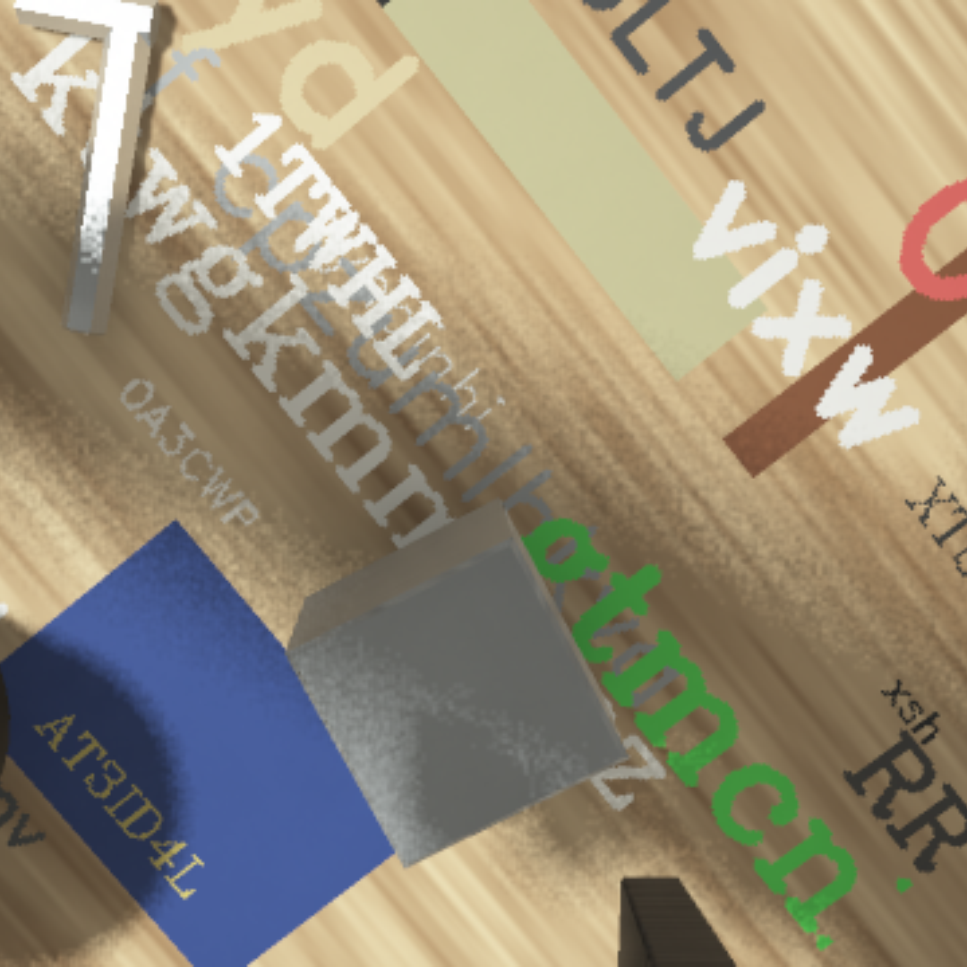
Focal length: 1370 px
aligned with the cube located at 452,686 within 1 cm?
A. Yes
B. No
B
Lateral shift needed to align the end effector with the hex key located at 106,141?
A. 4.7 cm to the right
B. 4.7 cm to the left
B
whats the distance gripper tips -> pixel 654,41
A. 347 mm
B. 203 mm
B
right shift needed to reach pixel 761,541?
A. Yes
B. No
A
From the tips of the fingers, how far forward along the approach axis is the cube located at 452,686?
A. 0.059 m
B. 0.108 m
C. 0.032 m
B
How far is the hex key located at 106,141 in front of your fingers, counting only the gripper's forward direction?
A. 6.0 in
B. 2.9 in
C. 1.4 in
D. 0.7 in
A
